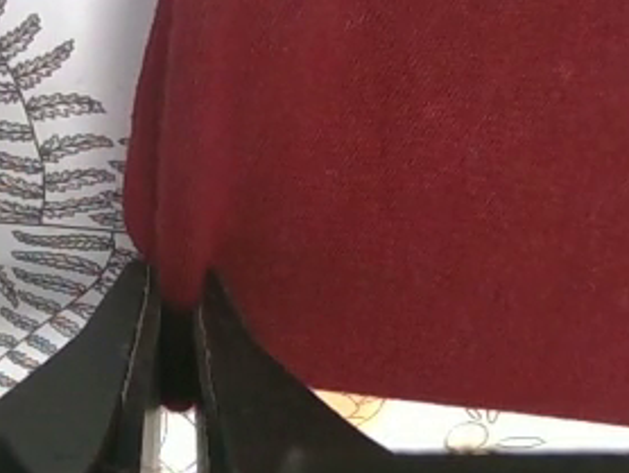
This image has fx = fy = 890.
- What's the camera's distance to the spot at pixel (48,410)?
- about 0.084 m
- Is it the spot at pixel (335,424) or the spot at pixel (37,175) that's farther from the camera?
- the spot at pixel (37,175)
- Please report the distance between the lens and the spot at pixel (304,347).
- about 0.165 m
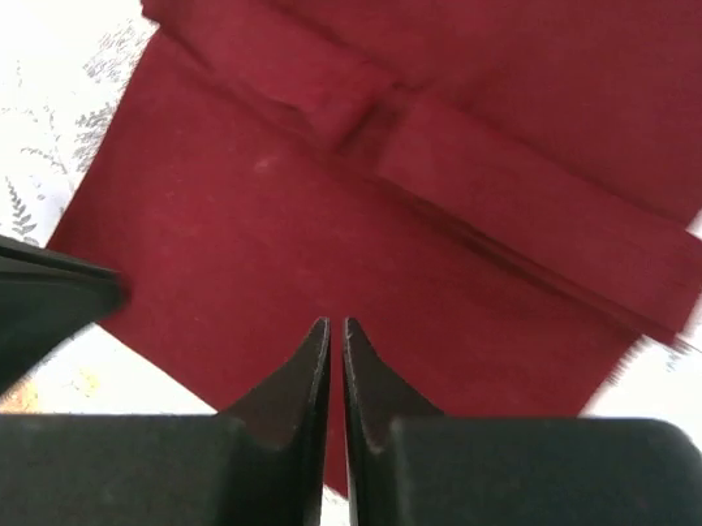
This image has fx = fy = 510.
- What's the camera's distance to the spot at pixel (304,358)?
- about 0.109 m
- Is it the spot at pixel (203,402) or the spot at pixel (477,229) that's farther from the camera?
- the spot at pixel (203,402)
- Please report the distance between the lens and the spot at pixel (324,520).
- about 0.083 m
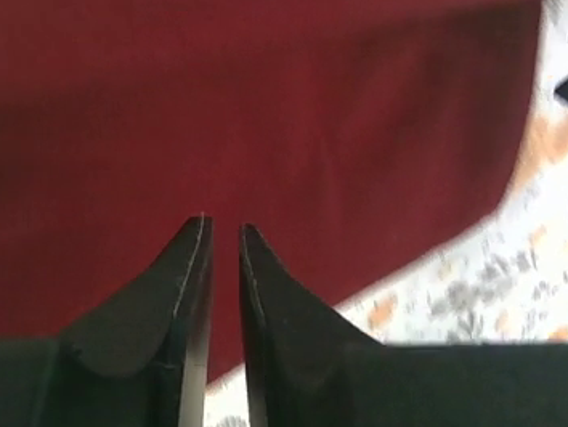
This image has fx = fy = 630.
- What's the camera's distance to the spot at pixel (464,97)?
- about 0.263 m
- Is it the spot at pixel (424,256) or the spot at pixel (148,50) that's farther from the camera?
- the spot at pixel (424,256)
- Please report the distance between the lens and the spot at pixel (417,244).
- about 0.278 m
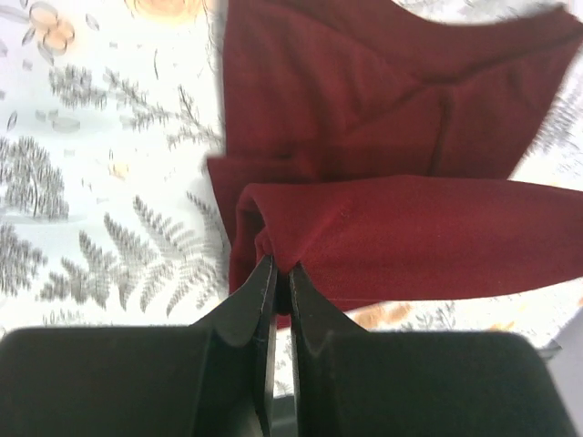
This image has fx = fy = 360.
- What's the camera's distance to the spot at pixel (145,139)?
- about 0.184 m
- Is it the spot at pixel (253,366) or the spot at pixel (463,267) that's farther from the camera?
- the spot at pixel (463,267)
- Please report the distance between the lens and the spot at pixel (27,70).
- about 0.150 m
